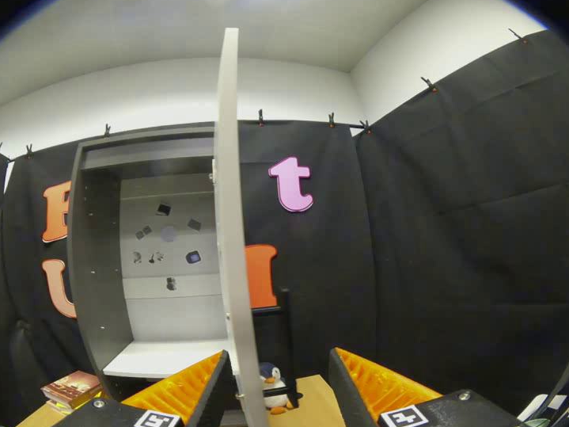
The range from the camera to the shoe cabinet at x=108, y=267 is 0.586 metres.
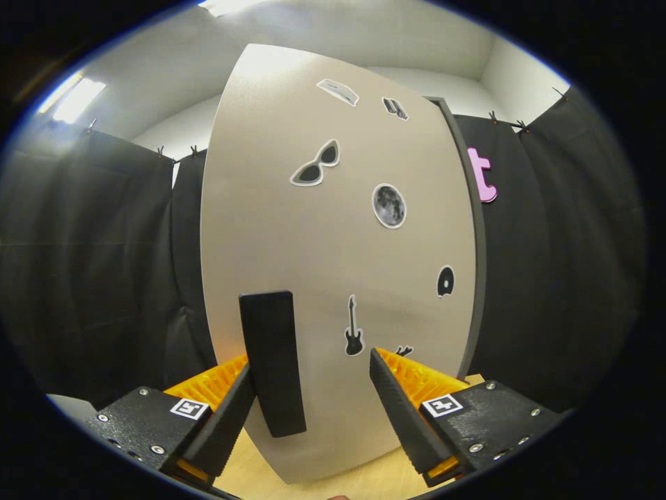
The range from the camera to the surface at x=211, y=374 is 0.095 metres.
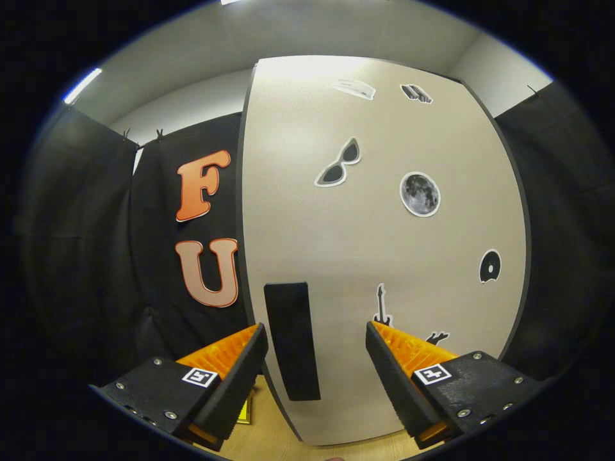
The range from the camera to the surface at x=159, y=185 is 0.784 metres.
